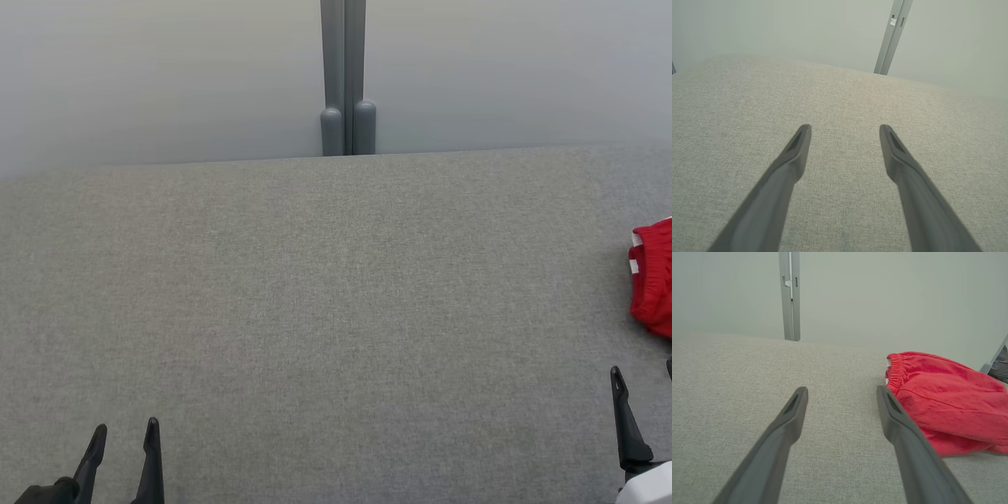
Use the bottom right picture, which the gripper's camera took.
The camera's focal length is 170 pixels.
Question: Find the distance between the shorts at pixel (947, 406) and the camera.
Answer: 22.1 cm

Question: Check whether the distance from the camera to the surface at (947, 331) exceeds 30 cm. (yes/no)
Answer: yes

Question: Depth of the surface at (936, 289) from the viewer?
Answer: 68.8 cm

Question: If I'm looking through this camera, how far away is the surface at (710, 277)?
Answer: 66.5 cm

